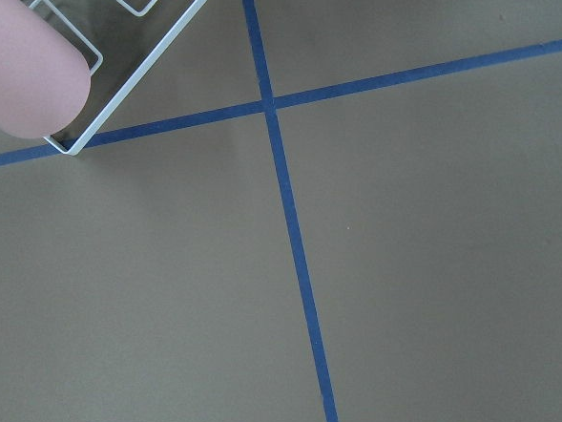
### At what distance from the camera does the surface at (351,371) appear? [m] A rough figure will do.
around 0.38 m

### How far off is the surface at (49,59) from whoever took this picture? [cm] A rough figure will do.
around 29 cm

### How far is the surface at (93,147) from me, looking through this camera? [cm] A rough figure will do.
around 38 cm

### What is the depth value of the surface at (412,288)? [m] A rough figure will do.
around 0.38 m

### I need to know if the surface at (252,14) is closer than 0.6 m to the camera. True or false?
true

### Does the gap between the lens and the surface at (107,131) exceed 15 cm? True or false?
true

